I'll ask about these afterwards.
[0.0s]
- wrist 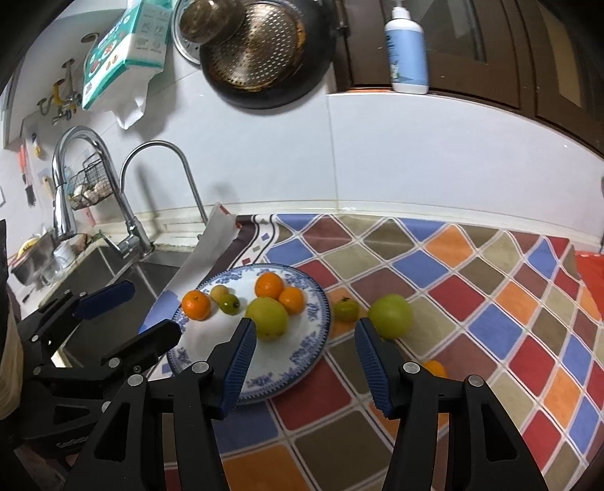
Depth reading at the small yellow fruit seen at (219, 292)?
312 mm.
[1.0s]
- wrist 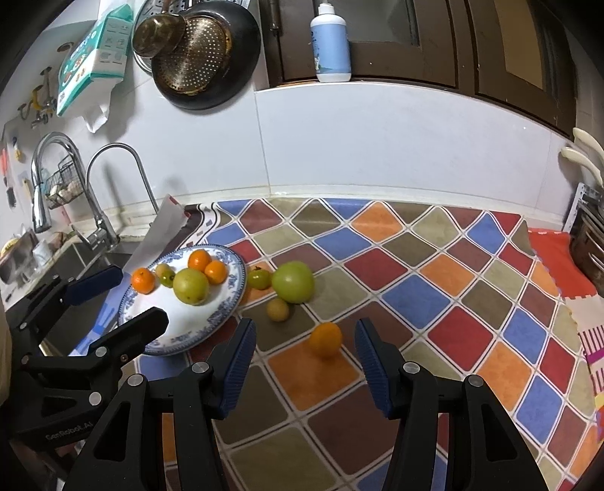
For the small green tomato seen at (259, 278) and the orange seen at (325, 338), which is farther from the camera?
The small green tomato.
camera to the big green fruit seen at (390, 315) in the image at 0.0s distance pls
222 mm.
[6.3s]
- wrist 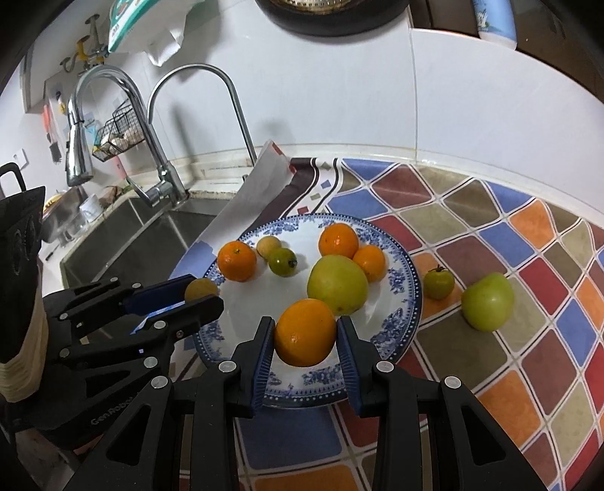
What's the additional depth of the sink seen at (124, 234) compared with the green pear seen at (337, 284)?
297 mm.
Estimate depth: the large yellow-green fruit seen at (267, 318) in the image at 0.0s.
241 mm.
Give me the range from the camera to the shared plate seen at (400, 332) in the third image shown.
164 mm.
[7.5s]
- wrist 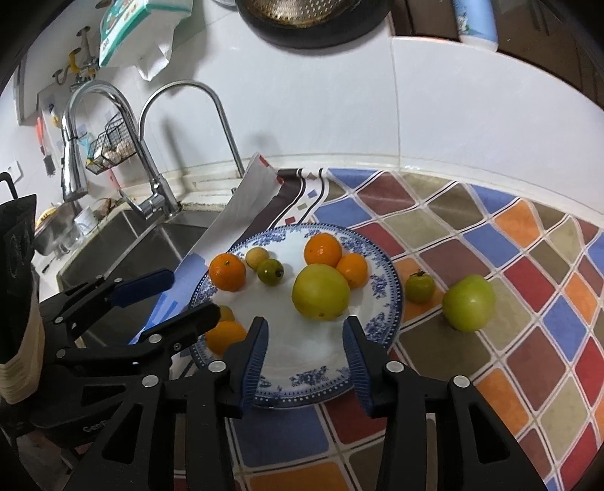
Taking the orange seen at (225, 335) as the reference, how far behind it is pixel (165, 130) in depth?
261 mm.
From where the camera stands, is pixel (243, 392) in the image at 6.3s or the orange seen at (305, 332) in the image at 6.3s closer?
Pixel (243, 392) in the image at 6.3s.
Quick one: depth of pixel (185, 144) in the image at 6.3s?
485 mm.
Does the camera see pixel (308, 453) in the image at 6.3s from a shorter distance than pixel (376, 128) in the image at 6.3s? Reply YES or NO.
YES.
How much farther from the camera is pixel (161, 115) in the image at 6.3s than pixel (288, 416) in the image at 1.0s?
261 mm.
